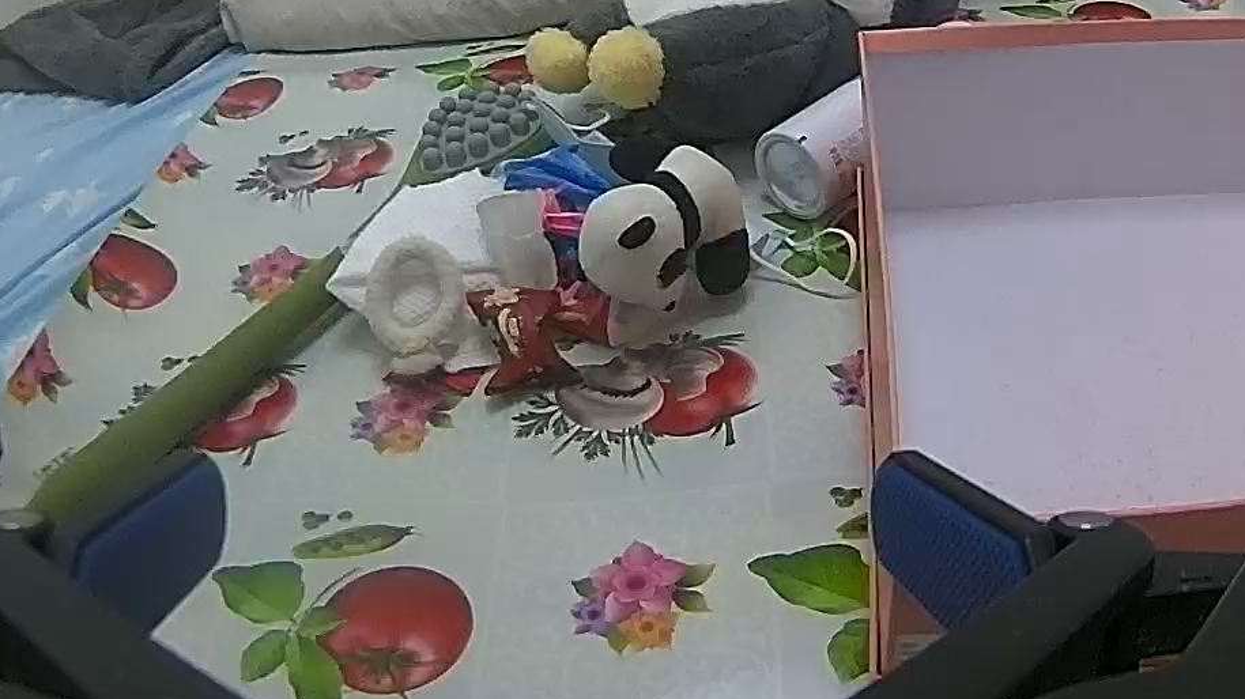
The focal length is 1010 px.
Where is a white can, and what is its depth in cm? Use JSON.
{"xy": [808, 161], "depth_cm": 57.7}
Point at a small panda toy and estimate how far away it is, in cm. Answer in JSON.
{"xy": [672, 222], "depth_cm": 49.9}
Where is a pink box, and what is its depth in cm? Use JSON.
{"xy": [1195, 278], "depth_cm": 47.5}
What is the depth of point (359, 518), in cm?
46.8
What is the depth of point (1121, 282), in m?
0.488
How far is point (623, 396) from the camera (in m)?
0.510
